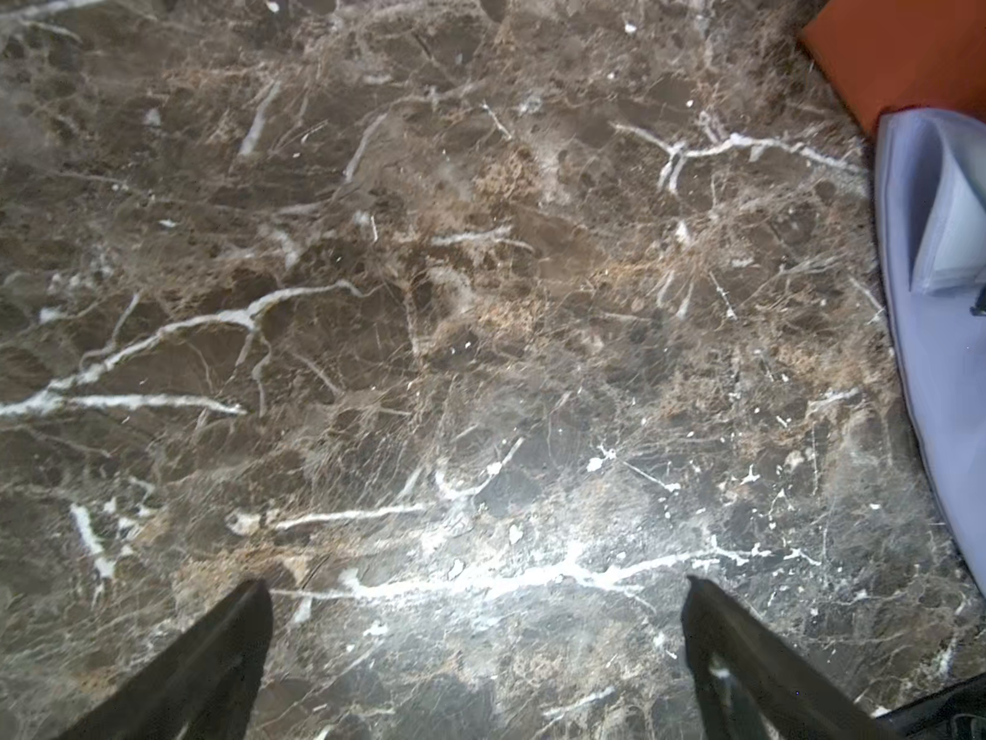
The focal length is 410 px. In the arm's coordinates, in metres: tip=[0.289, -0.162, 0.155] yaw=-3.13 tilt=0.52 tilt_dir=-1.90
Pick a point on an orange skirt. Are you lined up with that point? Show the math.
Orange skirt: at (948, 63)
Where the gripper would land: (430, 467)
Offset right in the picture ≈ 0.312 m
Offset up in the picture ≈ 0.224 m
Picture right, in the arm's axes = (cos(yaw), sin(yaw)) = (cos(-3.13), sin(-3.13)) = (-1.000, -0.012)
Picture up, in the arm's axes = (-sin(yaw), cos(yaw)) = (0.012, -1.000)
Move = offset right × picture right + offset up × picture up = 0.312 × (-1.000, -0.012) + 0.224 × (0.012, -1.000) = (-0.309, -0.228) m
New position = tip + move = (0.289, -0.162) + (-0.309, -0.228) = (-0.020, -0.390) m
Length of the move = √((-0.309)² + (-0.228)²) = 0.384 m
Lined up (within 0.02 m)? 0.384 ≥ 0.02, so no
